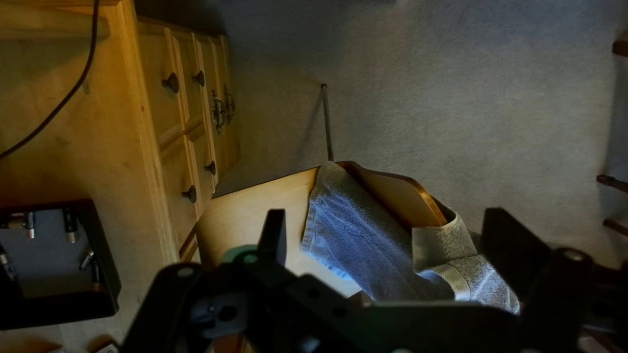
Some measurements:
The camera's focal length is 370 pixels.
What distance is the seat at pixel 259,205 from the camera at in cm?
Answer:
Roughly 89.8 centimetres from the viewpoint.
Between the tabletop at pixel 104,160 and the spot at pixel 526,125, which is further from where the shot was taken?
Answer:
The spot at pixel 526,125 is deeper.
From this vantage point, how far off is the spot at pixel 70,218 in cm?
Answer:
Maybe 50.6 centimetres.
The tabletop at pixel 104,160 and the chair at pixel 395,187: distance in cm?
Answer:
I get 41.9 centimetres.
Give me the range from the camera to the towel at pixel 360,230. Use cm.
Answer:
76.8 centimetres or so.
